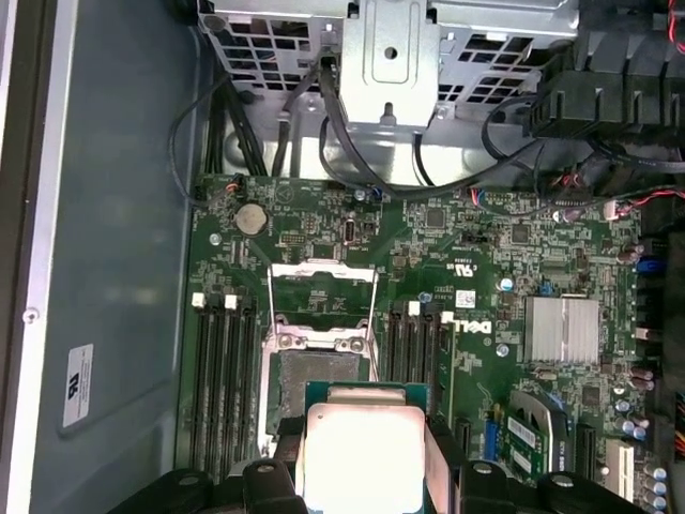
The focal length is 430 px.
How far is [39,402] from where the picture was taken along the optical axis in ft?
0.427

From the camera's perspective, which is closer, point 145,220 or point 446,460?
point 446,460

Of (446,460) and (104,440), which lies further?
(104,440)

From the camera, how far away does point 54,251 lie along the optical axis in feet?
0.435

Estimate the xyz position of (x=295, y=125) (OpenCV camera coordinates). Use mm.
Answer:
(-32, -96, 301)

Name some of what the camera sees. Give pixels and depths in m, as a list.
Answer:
- ribbed silver heatsink (559, 329): 0.273 m
- processor socket (303, 369): 0.276 m
- green motherboard (482, 246): 0.285 m
- cpu (363, 451): 0.148 m

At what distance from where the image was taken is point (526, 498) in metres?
0.104

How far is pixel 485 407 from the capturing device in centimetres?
27.9

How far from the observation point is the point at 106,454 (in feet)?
0.635

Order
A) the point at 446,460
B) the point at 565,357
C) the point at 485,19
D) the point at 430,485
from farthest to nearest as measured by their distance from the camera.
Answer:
the point at 565,357 > the point at 485,19 > the point at 430,485 > the point at 446,460

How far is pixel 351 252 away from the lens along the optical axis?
283mm

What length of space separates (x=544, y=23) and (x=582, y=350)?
7.67 inches

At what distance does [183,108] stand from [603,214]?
11.24 inches

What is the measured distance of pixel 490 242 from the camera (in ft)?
0.937

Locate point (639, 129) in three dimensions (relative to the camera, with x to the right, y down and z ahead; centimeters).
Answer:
(15.7, -6.9, 22.0)

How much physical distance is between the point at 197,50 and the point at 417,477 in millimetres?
279

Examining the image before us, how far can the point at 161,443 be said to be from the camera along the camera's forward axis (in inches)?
10.30

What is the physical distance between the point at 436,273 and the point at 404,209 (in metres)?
0.048
